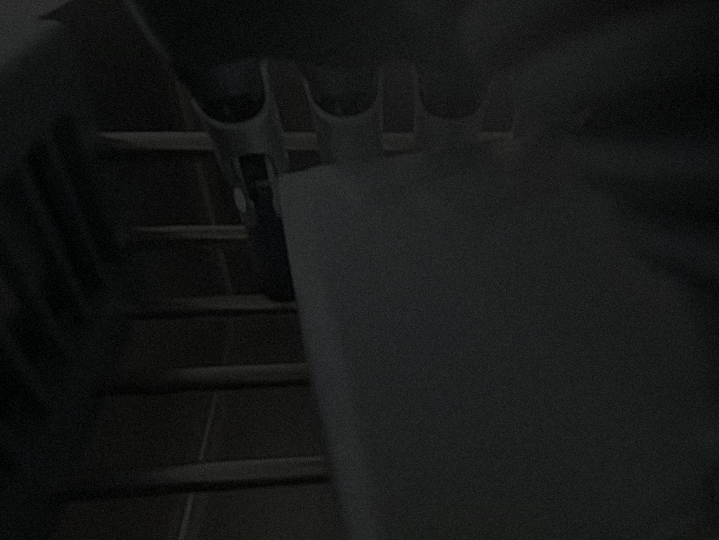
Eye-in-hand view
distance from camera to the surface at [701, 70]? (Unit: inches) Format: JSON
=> {"result_in": 1.9}
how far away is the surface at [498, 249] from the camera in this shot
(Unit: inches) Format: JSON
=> {"result_in": 3.4}
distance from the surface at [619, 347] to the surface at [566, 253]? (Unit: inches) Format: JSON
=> {"result_in": 0.6}
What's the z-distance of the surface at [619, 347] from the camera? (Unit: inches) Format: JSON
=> {"result_in": 2.9}
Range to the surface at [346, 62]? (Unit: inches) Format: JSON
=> {"result_in": 3.7}
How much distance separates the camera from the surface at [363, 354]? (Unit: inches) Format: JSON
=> {"result_in": 3.3}
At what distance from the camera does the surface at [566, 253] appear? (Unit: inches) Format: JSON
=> {"result_in": 3.2}
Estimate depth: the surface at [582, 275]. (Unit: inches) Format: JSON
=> {"result_in": 3.1}
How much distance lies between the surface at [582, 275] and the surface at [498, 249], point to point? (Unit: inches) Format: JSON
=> {"result_in": 0.5}
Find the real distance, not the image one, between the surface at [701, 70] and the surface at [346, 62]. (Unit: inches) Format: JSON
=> {"result_in": 2.3}
